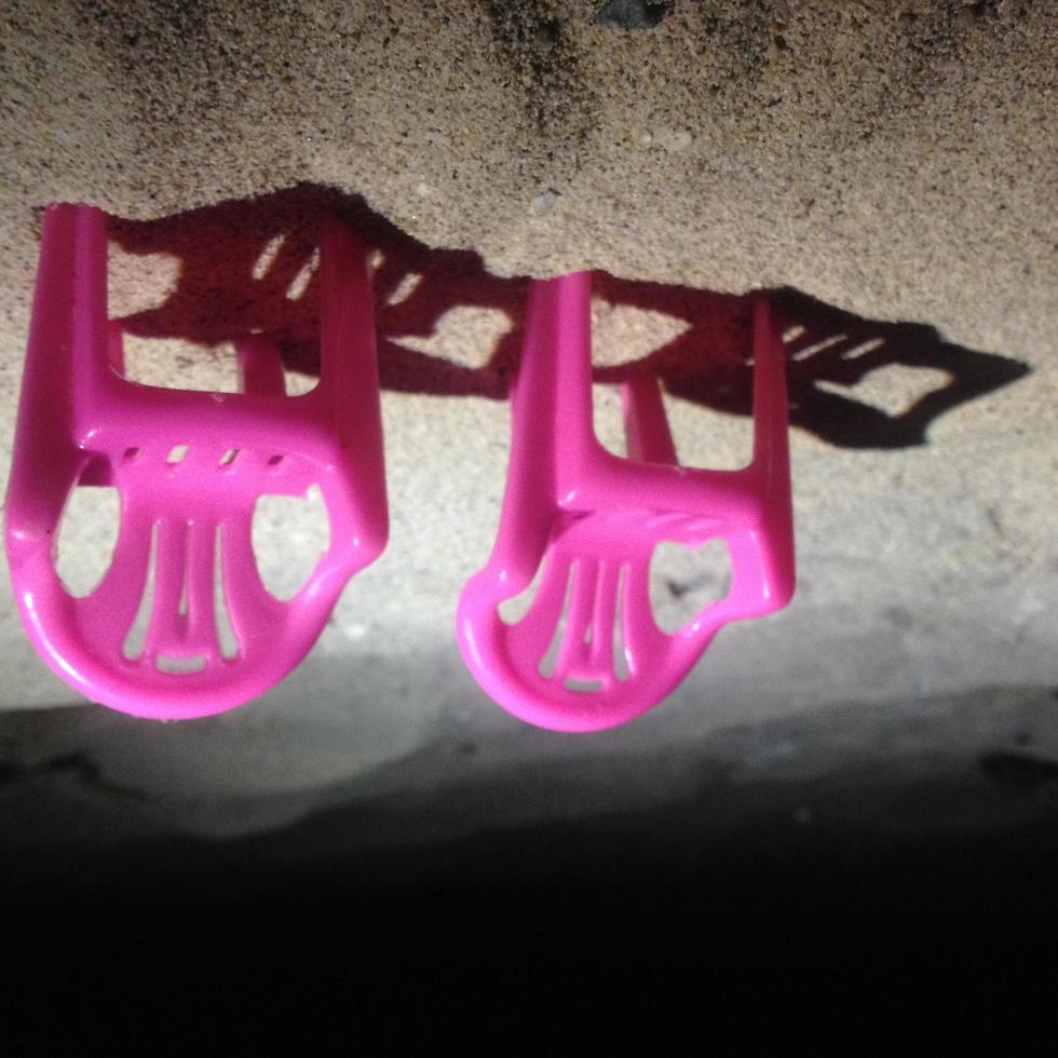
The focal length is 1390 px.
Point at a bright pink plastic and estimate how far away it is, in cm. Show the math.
Position in the image: (188, 489)
Edge pixels: (102, 213), (166, 718)
Size in the image = sqrt((166 - 102)**2 + (718 - 213)**2) = 509 px
True size ~ 6.5 cm
Depth = focal length * true size / size in the image = 1390 * 6.5 / 509 = 17.8 cm
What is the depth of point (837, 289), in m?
0.20
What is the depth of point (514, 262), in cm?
19.4
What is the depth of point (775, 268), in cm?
19.8
